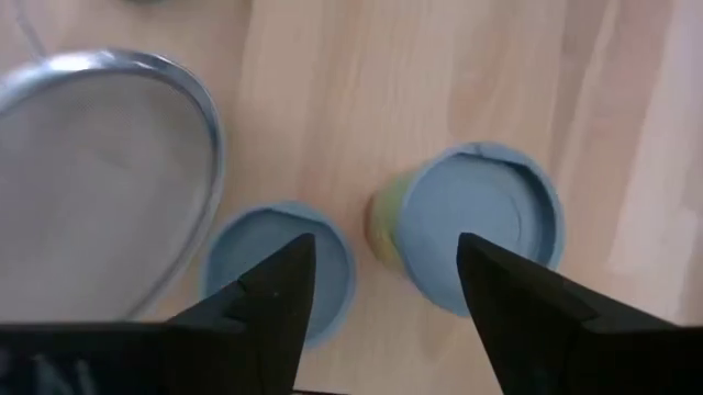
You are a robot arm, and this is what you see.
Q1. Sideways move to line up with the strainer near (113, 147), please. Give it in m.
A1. That's 0.158 metres to the left.

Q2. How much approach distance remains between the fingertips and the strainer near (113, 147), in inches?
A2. 4.8 inches in the pointing direction.

